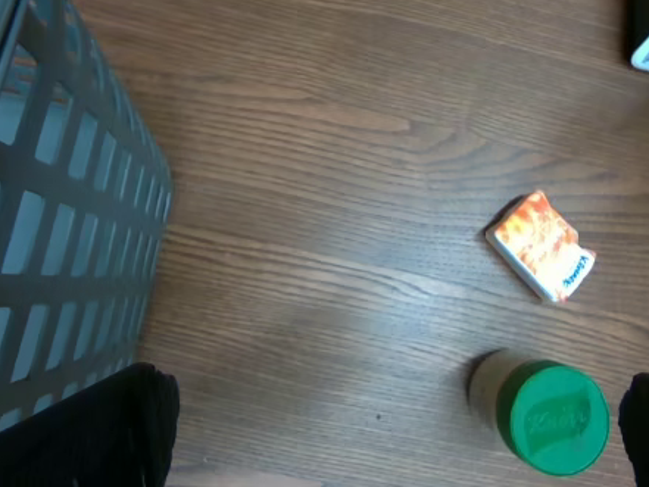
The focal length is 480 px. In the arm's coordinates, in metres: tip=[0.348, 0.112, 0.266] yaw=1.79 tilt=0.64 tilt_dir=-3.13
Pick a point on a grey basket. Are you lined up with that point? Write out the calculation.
Grey basket: at (46, 187)
Going straight down, the gripper lands at: (337, 326)
Gap right in the image ≈ -0.106 m
Gap up in the image ≈ 0.054 m
Image right, in the arm's axes = (cos(yaw), sin(yaw)) = (cos(1.79), sin(1.79)) = (-0.217, 0.976)
Image up, in the arm's axes = (-sin(yaw), cos(yaw)) = (-0.976, -0.217)
Move = gap right * image right + gap up * image up = -0.106 * (-0.217, 0.976) + 0.054 * (-0.976, -0.217) = (-0.030, -0.115) m
Goal = tip + move = (0.348, 0.112) + (-0.030, -0.115) = (0.318, -0.003) m
Distance to move = sqrt((-0.030)^2 + (-0.115)^2) = 0.119 m
Lined up (within 0.02 m)? 0.119 >= 0.02, so no
